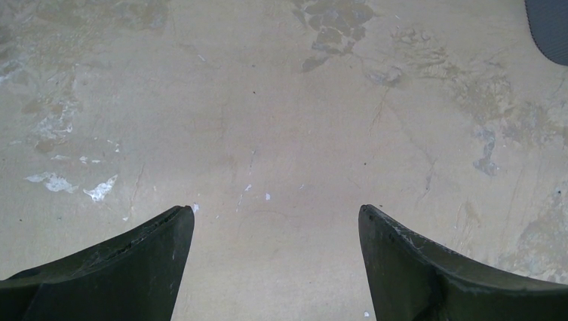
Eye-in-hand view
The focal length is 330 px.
Check: the point at (159, 221) nearer than 20 cm to camera? Format: JSON Answer: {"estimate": true}
Please determine whether the point at (274, 165) is closer to the camera than the point at (479, 16). Format: JSON Answer: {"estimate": true}
Where along the depth axis is the point at (252, 16), counting from the camera? Give it in cm. Format: JSON Answer: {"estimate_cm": 34.6}
From the camera, how far is the point at (287, 261)? Give it in cm. Format: JSON Answer: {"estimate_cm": 33.2}
depth from camera for the point at (213, 105)
Give it in cm. Format: JSON Answer: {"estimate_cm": 33.0}
If you measured straight from the point at (233, 188) to the point at (274, 165) with a ruler, what would you get? Give it in cm. Format: JSON Answer: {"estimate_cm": 4.7}
What is the distance between the camera and the point at (233, 188)? Give it in cm. Format: JSON Answer: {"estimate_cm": 32.7}
